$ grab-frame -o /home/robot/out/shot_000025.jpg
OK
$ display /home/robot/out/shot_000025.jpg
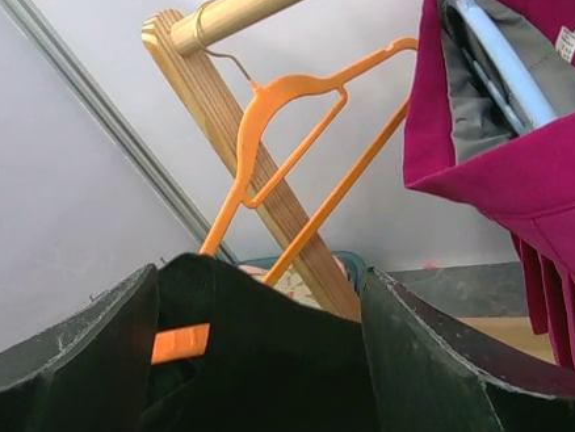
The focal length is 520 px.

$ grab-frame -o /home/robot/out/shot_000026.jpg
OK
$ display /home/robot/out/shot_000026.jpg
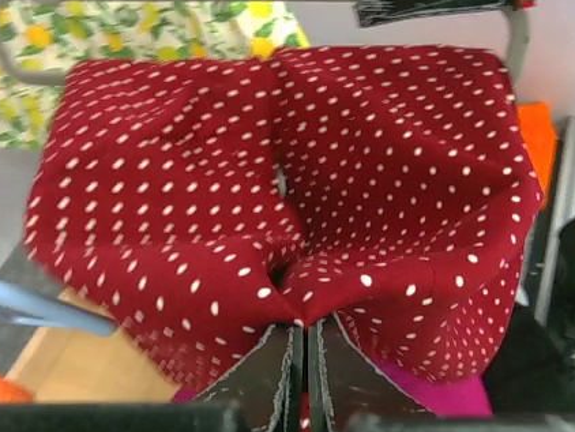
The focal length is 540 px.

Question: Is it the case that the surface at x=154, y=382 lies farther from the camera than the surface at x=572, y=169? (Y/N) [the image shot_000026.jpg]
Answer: N

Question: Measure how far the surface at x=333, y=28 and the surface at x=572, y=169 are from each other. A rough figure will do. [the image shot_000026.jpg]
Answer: 42 cm

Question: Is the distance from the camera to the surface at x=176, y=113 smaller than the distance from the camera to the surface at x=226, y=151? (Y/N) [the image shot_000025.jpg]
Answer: N

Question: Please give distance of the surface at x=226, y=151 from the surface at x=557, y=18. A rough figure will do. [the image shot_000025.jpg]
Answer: 28 cm

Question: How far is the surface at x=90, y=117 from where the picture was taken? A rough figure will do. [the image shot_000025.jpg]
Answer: 89 cm

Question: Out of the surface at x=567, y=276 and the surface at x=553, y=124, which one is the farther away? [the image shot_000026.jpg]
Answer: the surface at x=553, y=124

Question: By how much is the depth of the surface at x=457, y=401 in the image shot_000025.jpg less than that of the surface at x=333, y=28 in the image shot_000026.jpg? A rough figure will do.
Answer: 78 cm

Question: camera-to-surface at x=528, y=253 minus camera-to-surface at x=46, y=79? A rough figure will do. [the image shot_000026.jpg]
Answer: 19 cm

